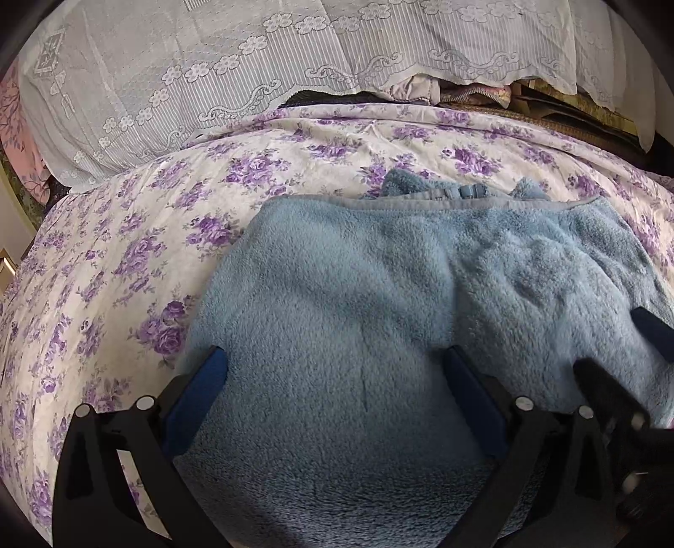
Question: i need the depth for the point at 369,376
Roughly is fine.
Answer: 4 inches

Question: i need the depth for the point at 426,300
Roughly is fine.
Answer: 4 inches

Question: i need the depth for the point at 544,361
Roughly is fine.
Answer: 3 inches

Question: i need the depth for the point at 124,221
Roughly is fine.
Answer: 10 inches

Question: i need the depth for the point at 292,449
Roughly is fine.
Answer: 3 inches

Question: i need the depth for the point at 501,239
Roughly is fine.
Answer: 5 inches

